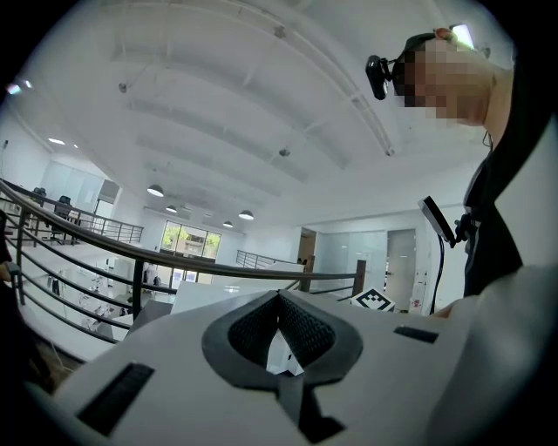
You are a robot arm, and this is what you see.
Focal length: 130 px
**Question:** Would you say the spot at column 364, row 265 lies more than 5.5 meters from where the camera is?
**Answer:** no

**Question:** The spot at column 392, row 161 and the spot at column 364, row 265: distance? In meters, please. Reply in plain English.
**Answer:** 2.47 meters

**Question:** Does the spot at column 398, row 241 appear closer to the camera than the spot at column 392, row 161 in this picture?
**Answer:** no

**Question:** I want to know how far the spot at column 185, row 234 is from the camera. In meters, please. Reply in plain English.
**Answer:** About 6.31 meters.

**Question:** How far away does the spot at column 204, row 252 sit from the point where this was shot? In meters, please. Reply in plain English.
**Answer:** Roughly 6.63 meters.

